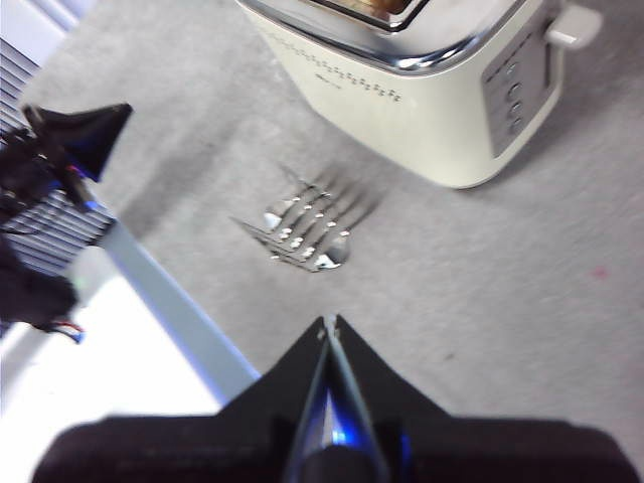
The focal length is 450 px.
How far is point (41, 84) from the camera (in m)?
0.81
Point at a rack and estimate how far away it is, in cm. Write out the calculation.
Pixel: (307, 226)
Edge pixels: (278, 259), (327, 173)
Size in pixels = √((327 - 278)² + (259 - 173)²) = 99 px
Actual size ≈ 10.9 cm
Distance from the camera = focal length · actual size / size in pixels = 450 · 10.9 / 99 = 49.5 cm
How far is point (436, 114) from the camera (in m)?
0.31
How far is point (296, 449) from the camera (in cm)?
7.6
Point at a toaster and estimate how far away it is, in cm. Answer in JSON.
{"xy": [423, 82], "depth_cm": 28.2}
